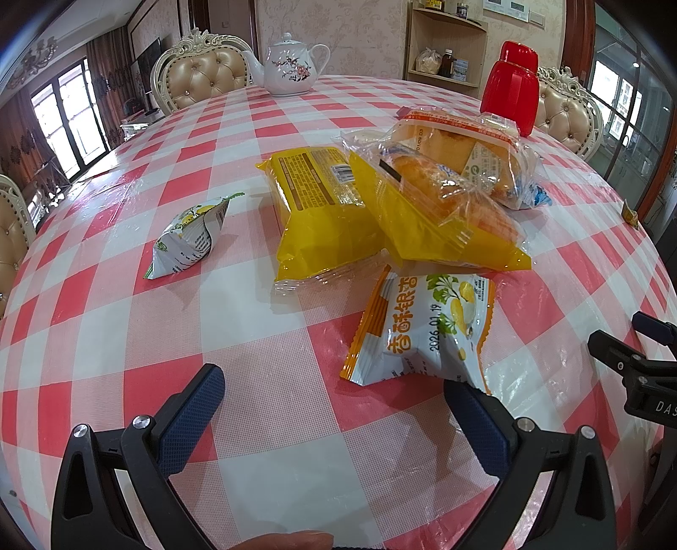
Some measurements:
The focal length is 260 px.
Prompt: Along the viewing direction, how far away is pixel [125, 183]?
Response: Approximately 251 mm

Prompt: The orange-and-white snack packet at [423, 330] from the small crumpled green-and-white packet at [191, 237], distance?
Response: Approximately 131 mm

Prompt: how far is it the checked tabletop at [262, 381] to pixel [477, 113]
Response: Approximately 716 mm

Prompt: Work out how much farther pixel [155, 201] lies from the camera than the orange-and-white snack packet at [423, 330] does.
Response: Approximately 121 mm

